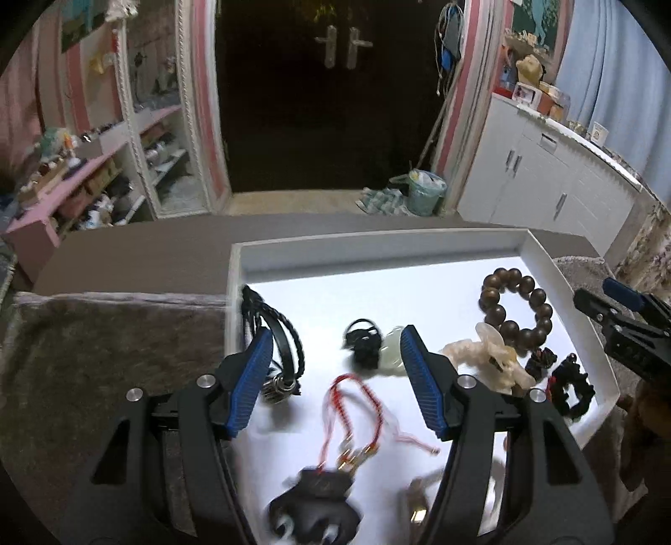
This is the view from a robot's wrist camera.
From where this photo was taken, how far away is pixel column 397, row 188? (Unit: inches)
70 inches
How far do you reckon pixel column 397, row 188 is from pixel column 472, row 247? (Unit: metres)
1.66 metres
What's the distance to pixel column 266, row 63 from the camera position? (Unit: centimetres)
110 centimetres
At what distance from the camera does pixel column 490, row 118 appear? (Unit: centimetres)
109 centimetres
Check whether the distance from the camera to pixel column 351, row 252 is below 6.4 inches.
no
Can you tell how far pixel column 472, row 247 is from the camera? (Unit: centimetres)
24 centimetres
